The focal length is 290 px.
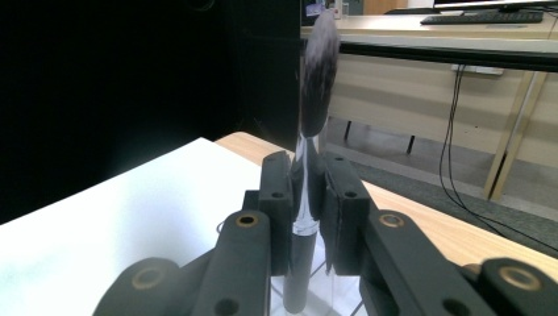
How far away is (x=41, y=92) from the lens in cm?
73.1

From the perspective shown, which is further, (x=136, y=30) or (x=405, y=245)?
(x=136, y=30)

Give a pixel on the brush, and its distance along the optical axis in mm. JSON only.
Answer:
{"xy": [317, 73], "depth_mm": 72}

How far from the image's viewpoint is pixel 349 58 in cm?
144.4

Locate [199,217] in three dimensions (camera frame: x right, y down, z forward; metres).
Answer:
(-0.113, 0.087, 0.410)

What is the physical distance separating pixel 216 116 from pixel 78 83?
1.762 ft

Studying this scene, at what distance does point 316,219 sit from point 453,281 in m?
0.04

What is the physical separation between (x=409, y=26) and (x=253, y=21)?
698 millimetres

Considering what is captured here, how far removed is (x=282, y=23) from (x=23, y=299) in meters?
1.15

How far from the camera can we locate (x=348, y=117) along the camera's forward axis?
1.62 metres

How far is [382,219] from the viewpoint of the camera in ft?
0.23

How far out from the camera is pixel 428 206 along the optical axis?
1.35 meters

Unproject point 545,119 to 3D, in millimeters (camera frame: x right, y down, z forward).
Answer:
(996, -143, 1060)

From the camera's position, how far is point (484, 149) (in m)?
1.24

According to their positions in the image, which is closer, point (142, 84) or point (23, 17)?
point (23, 17)

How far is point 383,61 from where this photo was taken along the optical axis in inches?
52.72

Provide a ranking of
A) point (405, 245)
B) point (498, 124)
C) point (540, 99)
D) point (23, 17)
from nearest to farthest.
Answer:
point (405, 245) < point (23, 17) < point (540, 99) < point (498, 124)

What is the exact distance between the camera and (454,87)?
1.19 metres
